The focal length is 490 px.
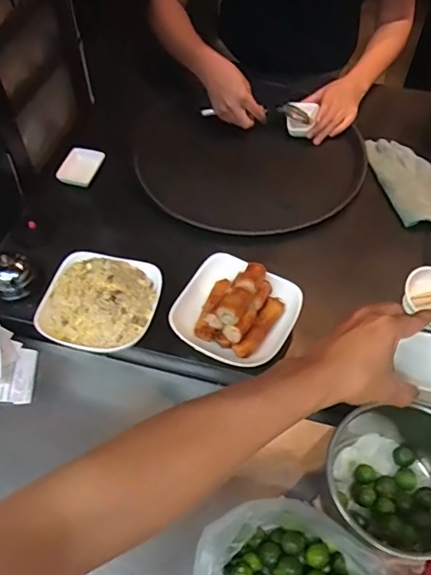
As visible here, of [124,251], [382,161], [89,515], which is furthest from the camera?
[382,161]

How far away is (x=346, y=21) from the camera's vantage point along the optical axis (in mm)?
1016

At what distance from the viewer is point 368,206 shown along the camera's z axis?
2.664 ft

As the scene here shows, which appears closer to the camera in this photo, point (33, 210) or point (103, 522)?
point (103, 522)

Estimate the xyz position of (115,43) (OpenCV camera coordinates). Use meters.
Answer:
(-0.192, -0.466, 0.971)

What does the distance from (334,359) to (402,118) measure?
2.264ft

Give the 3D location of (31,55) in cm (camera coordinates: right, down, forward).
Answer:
(-28.0, -35.0, 76.3)

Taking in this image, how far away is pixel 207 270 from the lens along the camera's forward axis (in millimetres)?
684

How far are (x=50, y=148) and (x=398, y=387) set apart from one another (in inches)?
28.62

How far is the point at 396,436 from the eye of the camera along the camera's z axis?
60.3cm

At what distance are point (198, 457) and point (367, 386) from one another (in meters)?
0.167

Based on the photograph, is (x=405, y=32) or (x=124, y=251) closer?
(x=124, y=251)

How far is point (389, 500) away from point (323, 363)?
0.817 feet

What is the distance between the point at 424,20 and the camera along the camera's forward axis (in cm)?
157.1

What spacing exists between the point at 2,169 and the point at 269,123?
0.478m

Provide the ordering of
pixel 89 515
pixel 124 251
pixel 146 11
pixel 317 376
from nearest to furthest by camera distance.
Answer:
pixel 89 515
pixel 317 376
pixel 124 251
pixel 146 11

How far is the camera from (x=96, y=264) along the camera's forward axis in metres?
0.667

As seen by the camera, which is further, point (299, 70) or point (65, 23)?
point (299, 70)

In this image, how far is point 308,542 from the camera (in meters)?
0.514

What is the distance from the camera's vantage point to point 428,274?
2.185ft

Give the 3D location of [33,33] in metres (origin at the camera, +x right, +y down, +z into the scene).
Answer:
(-0.270, -0.374, 0.746)

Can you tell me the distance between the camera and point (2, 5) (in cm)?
65.0

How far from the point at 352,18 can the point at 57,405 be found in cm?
92.0
